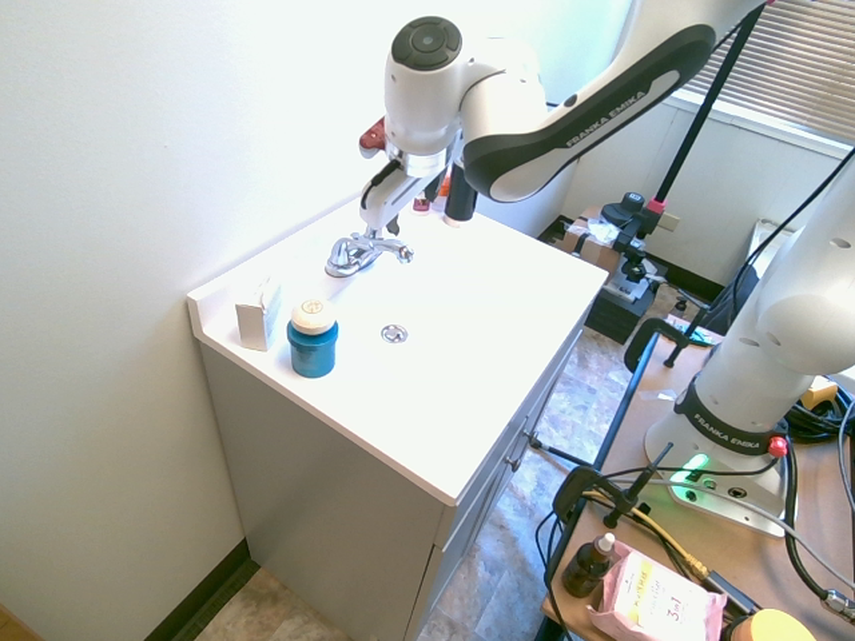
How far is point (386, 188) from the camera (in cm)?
67.2
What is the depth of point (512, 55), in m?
0.567
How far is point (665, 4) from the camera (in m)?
0.451
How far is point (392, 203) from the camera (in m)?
0.706
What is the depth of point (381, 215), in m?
0.700
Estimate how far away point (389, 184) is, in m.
0.674
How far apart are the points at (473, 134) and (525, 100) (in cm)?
6.3
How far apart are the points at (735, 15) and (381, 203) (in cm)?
40.7
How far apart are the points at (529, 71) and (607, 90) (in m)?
0.115
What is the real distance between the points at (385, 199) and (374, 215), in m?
0.030
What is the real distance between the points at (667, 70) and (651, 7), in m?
0.054
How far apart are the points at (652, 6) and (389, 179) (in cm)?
33.9
